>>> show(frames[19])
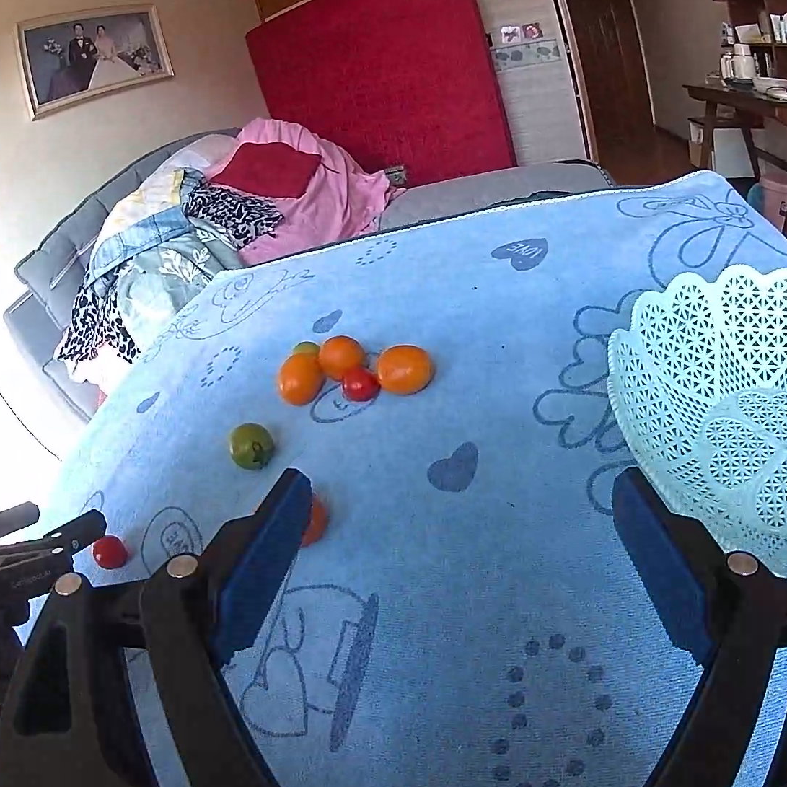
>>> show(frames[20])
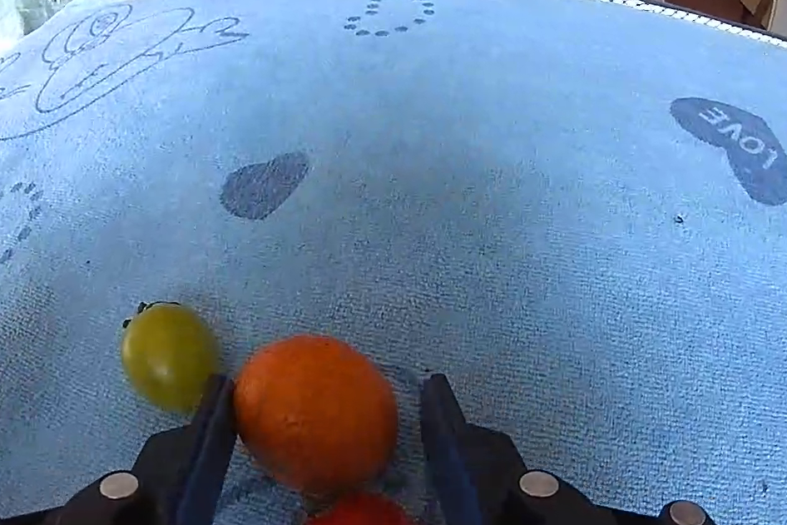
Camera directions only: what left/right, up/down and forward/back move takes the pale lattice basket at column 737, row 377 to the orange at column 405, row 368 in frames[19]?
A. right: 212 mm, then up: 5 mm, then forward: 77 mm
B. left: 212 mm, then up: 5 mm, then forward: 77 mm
B.
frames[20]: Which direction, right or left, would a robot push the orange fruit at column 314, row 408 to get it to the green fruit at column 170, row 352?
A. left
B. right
A.
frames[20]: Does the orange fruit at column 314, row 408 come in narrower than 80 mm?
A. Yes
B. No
A.
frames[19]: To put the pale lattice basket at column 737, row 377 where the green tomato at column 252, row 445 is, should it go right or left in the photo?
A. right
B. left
B.
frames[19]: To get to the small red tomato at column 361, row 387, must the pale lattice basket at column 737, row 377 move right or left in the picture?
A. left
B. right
A.
